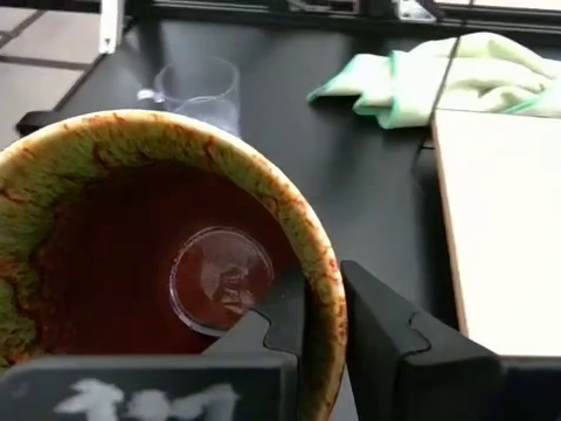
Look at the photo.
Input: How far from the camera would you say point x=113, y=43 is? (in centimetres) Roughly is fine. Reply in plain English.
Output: The estimated depth of point x=113, y=43 from the camera is 53 cm.
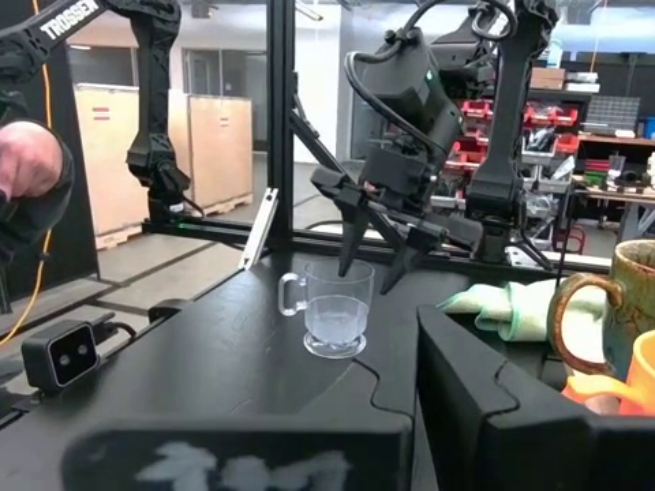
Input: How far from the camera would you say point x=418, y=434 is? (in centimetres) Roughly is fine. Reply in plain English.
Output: The estimated depth of point x=418, y=434 from the camera is 34 cm.
